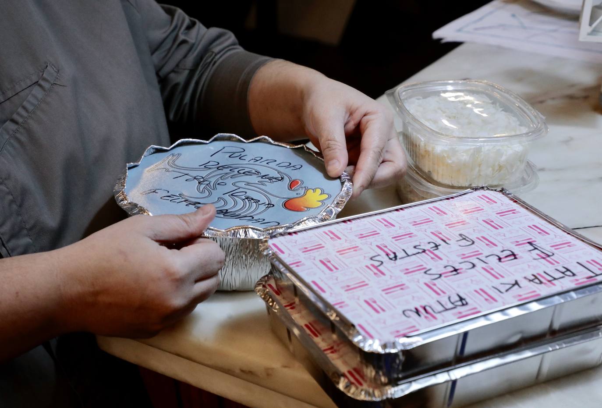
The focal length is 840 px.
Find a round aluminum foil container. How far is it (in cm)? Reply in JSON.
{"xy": [235, 193], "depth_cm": 74.9}
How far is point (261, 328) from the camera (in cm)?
67.0
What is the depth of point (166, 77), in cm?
102.9
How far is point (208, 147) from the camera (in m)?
0.834
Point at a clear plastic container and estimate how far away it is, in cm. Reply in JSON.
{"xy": [466, 130], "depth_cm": 83.2}
